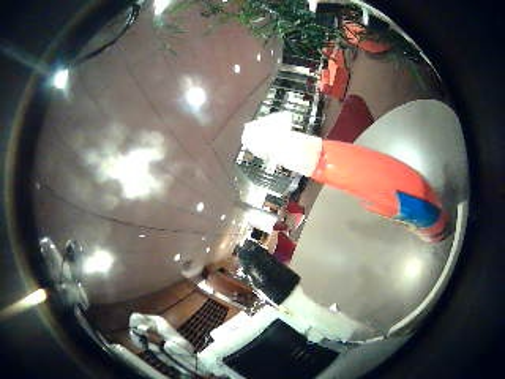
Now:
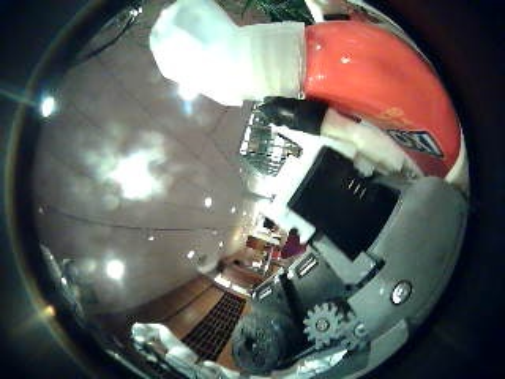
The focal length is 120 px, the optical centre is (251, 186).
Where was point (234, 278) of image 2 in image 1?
[217, 286]
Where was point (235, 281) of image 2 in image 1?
[219, 289]
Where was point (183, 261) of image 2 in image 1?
[170, 263]
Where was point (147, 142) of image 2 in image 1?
[148, 143]
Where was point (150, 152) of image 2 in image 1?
[151, 152]
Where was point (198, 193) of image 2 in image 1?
[191, 197]
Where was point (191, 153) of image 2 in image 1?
[190, 158]
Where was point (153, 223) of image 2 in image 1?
[146, 221]
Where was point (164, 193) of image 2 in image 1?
[160, 193]
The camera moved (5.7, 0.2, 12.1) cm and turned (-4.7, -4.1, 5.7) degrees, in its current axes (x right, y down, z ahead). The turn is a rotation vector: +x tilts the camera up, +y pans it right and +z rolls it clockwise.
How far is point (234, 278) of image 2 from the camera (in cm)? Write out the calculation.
Match in image 1: (217, 286)
Lens distortion: too large to triangulate
Depth by eye ≈ 452.3 cm
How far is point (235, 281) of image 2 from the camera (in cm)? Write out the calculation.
Match in image 1: (219, 289)
Lens distortion: too large to triangulate
Depth by eye ≈ 439.6 cm
